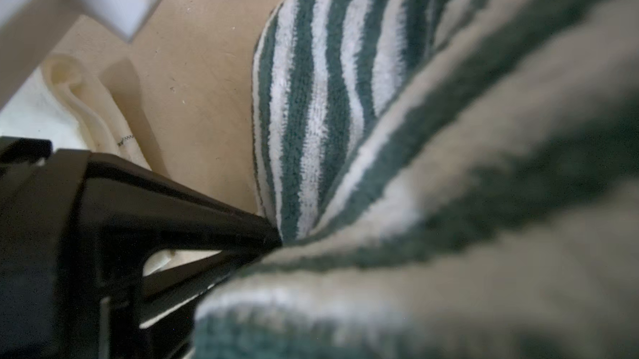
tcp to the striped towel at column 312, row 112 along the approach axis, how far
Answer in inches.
0.8 inches
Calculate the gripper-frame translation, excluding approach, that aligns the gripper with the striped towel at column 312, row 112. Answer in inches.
right: 0.0 inches; up: 2.7 inches
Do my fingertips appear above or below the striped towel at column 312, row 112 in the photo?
below
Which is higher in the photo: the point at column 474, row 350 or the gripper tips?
the gripper tips
